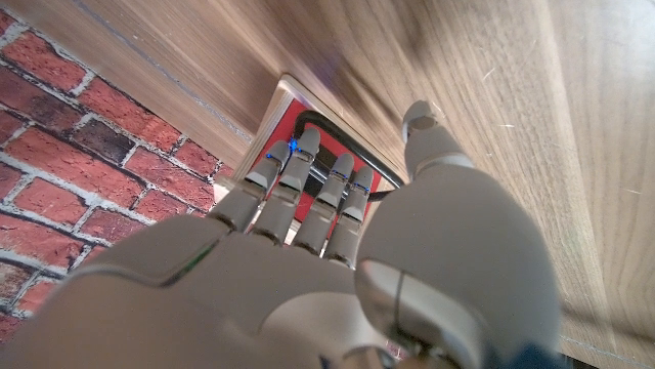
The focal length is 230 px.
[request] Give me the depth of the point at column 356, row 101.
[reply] 7.5 in
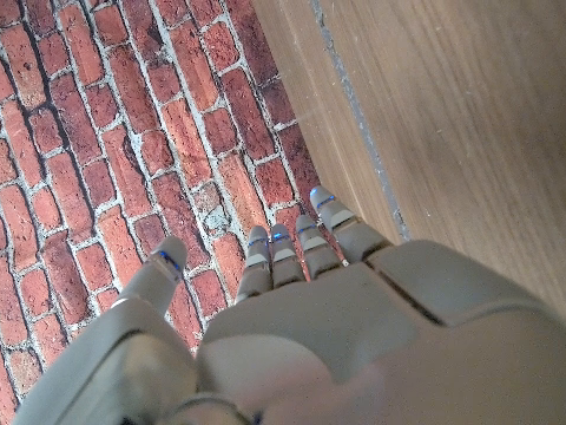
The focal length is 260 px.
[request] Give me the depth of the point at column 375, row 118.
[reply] 9.9 in
